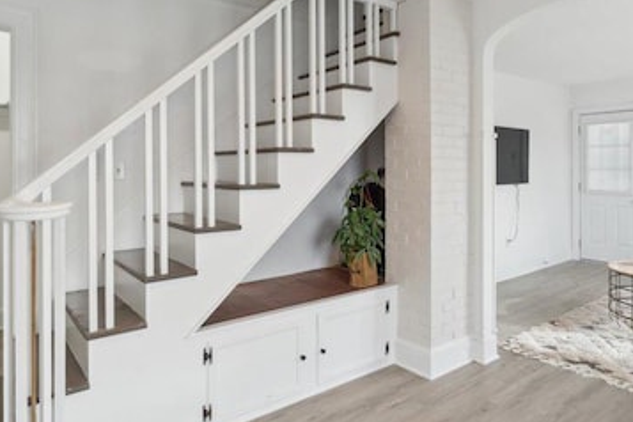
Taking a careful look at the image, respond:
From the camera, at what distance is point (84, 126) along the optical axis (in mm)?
3111

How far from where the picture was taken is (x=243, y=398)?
279cm

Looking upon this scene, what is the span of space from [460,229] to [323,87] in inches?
52.5

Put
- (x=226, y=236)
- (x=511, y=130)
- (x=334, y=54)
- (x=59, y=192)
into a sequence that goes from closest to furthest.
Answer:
(x=226, y=236), (x=59, y=192), (x=334, y=54), (x=511, y=130)

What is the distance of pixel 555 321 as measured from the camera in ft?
13.4

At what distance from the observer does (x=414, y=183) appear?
3202 mm

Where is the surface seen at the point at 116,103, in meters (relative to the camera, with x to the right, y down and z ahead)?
(-1.23, -0.69, 3.19)

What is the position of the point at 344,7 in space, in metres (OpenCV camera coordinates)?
(0.19, -1.33, 3.06)

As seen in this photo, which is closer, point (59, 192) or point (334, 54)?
point (59, 192)

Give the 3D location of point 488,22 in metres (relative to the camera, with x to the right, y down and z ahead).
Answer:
(1.17, -1.28, 3.07)

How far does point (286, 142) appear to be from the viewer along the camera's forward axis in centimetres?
298

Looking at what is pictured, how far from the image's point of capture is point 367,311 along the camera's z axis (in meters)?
3.27

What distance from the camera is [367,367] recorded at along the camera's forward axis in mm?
3303

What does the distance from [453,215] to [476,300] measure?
2.05 ft

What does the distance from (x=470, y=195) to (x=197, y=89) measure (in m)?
1.94

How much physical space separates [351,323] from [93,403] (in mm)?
1448

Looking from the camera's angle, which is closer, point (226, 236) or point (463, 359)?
point (226, 236)

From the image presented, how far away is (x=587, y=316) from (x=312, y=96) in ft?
10.3

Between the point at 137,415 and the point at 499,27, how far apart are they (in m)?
2.96

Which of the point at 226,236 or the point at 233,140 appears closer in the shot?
the point at 226,236

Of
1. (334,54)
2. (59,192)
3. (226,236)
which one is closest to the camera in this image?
(226,236)

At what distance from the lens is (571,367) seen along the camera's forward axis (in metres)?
3.22

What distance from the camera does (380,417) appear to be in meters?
2.77
